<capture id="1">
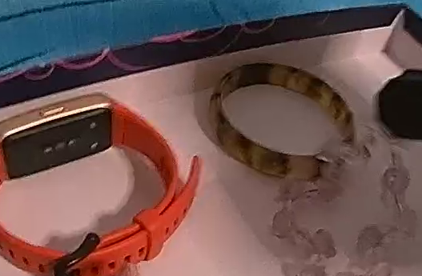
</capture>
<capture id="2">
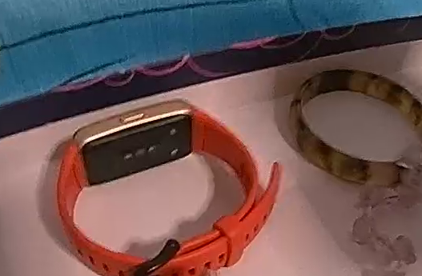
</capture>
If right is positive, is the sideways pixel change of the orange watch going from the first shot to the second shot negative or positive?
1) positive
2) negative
1) positive

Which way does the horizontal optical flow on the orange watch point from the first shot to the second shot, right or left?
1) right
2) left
1) right

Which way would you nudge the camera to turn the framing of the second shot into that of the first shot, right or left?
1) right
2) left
1) right

